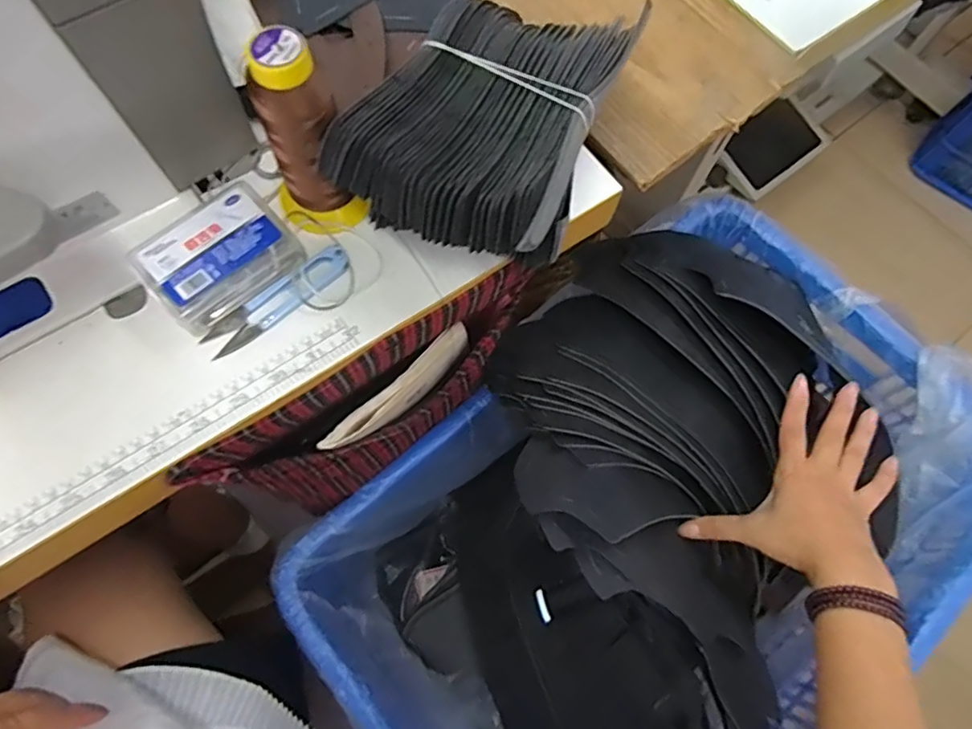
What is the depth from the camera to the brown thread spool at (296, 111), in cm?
33.6
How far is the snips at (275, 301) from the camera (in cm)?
36.4
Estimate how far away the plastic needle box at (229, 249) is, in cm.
35.7
